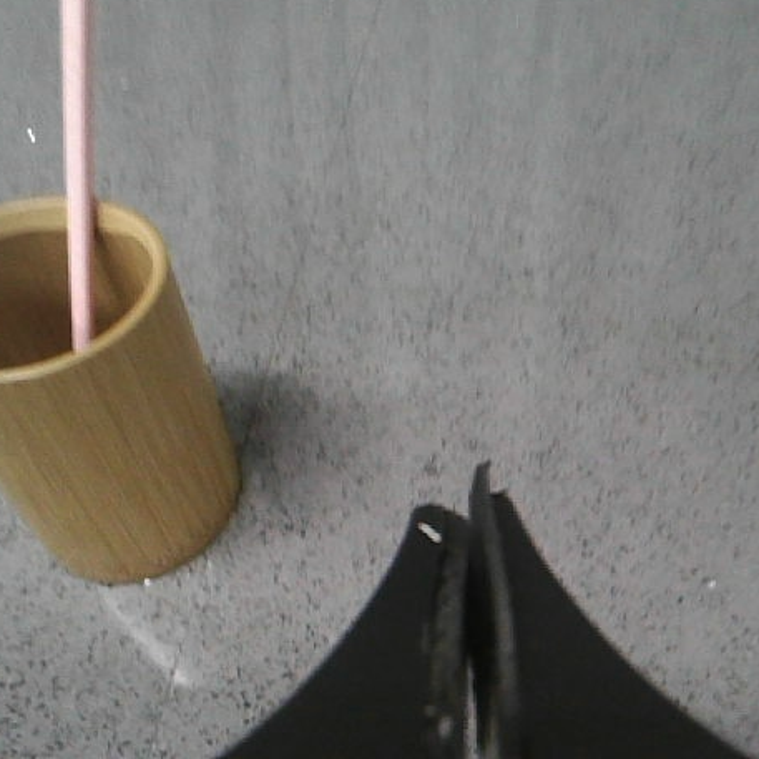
What's the approach distance from the fingertips to the cup?
(a) 13 centimetres
(b) 46 centimetres
(c) 25 centimetres
(d) 87 centimetres
a
Which way should you move, and how far in each direction, so you point directly at the pink chopstick?
(a) 12 centimetres right, then 1 centimetre up
(b) 12 centimetres left, then 1 centimetre up
b
Which way should the end effector shift to line up with the cup, left or right?
(a) right
(b) left
b
How far does the arm still need to advance before the fingertips are even with the pink chopstick?
(a) 3 centimetres
(b) 17 centimetres
(c) 5 centimetres
(d) 9 centimetres
b
